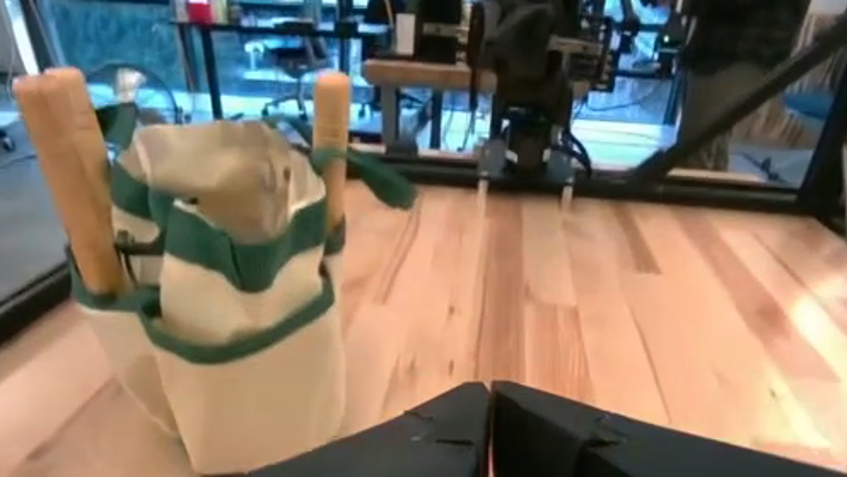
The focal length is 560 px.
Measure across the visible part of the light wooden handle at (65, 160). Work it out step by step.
Actual size ~ 9.1 cm
Opposite edges: (37, 75), (110, 293)
Size in pixels = sqrt((110 - 37)**2 + (293 - 75)**2) = 230 px
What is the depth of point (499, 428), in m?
0.09
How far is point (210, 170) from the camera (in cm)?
36.3
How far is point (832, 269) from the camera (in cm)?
55.2
